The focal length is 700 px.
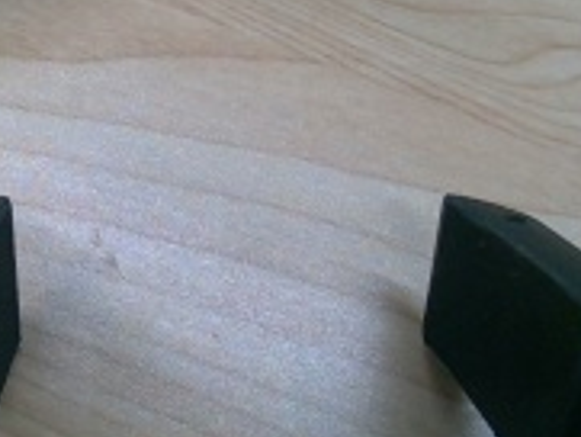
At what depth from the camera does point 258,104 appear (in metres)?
0.127

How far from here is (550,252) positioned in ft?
0.264

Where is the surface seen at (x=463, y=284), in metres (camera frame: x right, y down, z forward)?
(0.020, 0.008, 0.089)

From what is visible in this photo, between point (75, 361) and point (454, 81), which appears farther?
point (454, 81)

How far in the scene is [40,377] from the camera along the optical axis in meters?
0.097

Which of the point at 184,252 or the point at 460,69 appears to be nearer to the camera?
the point at 184,252

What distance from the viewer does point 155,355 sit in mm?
102

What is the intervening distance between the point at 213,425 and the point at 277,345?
1.5cm

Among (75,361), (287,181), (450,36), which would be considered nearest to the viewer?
(75,361)

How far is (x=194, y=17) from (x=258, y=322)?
0.064 meters

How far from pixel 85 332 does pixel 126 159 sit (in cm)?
3.2

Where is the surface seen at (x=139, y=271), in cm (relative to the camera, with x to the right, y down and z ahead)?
(-2.4, 0.8, 10.8)

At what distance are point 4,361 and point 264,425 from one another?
3.7 centimetres

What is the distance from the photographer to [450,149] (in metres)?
0.128

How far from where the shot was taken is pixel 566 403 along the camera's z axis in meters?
0.072

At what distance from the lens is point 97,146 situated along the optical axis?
0.118 meters

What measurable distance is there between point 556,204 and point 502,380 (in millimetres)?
52

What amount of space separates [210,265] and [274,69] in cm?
4.2

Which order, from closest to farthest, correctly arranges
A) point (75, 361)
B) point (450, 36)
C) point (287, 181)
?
point (75, 361), point (287, 181), point (450, 36)

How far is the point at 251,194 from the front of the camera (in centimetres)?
11.8

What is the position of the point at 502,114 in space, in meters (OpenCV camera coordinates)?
(0.037, -0.019, 0.133)

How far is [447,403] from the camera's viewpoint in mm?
106

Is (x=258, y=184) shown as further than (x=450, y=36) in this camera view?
No
